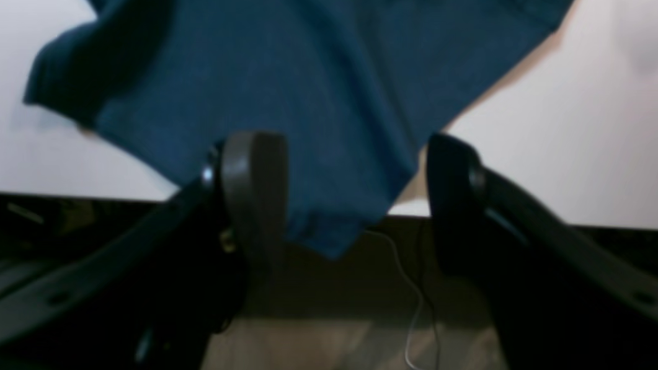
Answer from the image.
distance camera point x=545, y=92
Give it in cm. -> Maybe 18.6 cm.
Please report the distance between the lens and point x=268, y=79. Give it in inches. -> Its depth is about 7.3 in.
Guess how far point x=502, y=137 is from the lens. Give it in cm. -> I'd estimate 18.9 cm.
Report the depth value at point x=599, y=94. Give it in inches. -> Approximately 7.3 in.
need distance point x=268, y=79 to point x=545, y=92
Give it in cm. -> Close to 15.7 cm.
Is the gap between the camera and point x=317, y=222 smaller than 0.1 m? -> no
